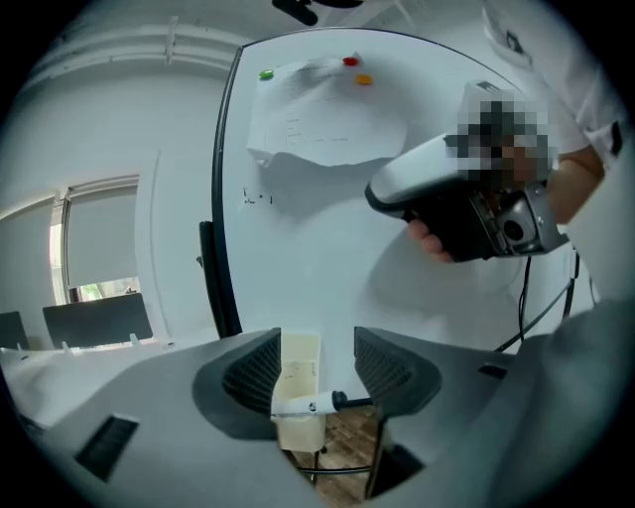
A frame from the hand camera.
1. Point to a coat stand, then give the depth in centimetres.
I can't tell, because I don't see any coat stand.
2. Looking at this photo, what's the depth of the whiteboard @ <317, 248>?
Roughly 17.9 centimeters.
